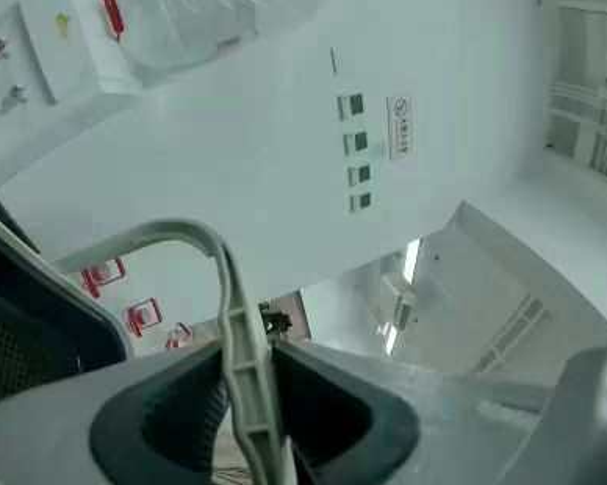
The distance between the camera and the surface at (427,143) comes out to 90 centimetres.
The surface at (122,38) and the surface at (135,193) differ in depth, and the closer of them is the surface at (122,38).
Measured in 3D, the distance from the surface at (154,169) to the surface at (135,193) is 11 centimetres.
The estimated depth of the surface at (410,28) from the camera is 60 centimetres.
